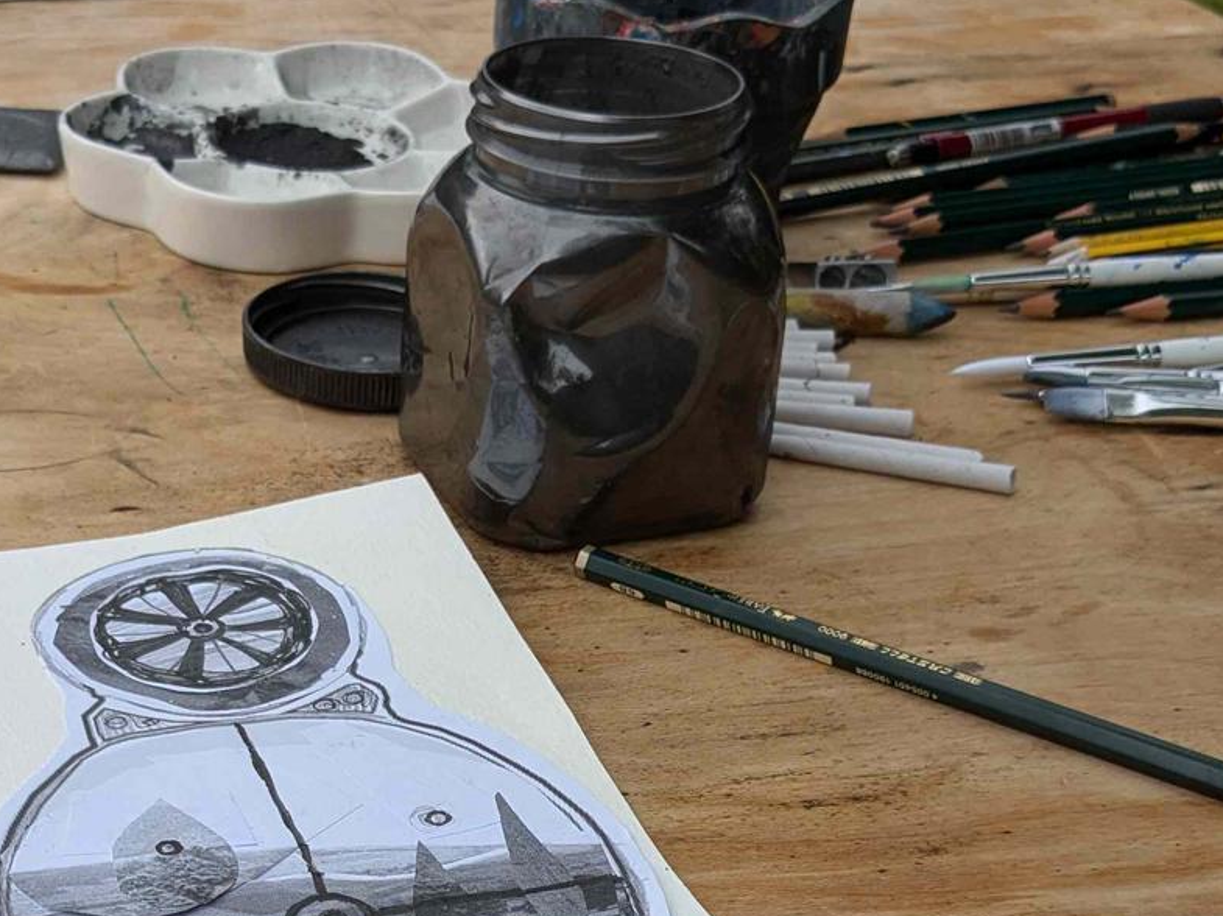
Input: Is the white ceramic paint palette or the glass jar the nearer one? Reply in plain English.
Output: The nearer to the camera, of the white ceramic paint palette and the glass jar, is the glass jar.
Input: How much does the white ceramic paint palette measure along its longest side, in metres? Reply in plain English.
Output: The overall length of the white ceramic paint palette works out to 0.123 m.
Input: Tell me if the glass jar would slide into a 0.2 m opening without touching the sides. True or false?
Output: true
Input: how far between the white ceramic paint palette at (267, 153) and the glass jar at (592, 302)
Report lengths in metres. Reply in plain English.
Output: Measured in 3D, the distance from the white ceramic paint palette at (267, 153) to the glass jar at (592, 302) is 0.242 m.
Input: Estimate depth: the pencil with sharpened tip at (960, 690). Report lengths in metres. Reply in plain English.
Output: Along the camera's viewing axis, the pencil with sharpened tip at (960, 690) is 0.717 m out.
